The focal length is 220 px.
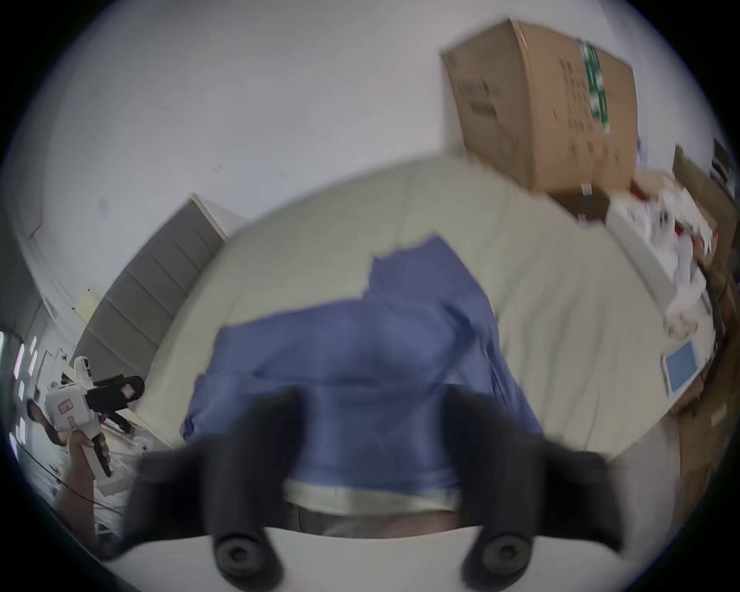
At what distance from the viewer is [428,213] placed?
541 millimetres

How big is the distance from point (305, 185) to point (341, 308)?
921 mm

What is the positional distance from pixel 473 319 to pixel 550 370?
0.139m

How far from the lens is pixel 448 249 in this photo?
0.426 meters

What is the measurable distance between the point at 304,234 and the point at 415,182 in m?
0.436

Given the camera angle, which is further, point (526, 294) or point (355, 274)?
point (355, 274)

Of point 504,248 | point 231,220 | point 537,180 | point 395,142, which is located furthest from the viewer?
point 231,220

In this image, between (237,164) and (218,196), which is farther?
(218,196)

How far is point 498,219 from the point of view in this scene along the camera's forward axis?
0.439 m

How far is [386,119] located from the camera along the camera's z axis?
792mm

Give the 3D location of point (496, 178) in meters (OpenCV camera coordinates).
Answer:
(0.413, -0.383, 0.568)

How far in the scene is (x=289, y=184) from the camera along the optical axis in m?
1.030

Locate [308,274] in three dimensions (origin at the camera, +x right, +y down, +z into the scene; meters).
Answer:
(-0.156, -0.056, 0.542)

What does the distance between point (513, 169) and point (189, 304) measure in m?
1.386

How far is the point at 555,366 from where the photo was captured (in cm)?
22.2

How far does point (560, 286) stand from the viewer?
285 millimetres

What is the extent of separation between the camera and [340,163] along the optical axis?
3.145 feet

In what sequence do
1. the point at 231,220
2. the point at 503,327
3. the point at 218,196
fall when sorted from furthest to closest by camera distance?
the point at 231,220
the point at 218,196
the point at 503,327

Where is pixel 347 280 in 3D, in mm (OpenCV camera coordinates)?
(-49, -35, 474)

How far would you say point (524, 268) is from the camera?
1.102 feet

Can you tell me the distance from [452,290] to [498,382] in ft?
0.563

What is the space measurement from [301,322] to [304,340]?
48 millimetres

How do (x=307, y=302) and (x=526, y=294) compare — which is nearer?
(x=526, y=294)
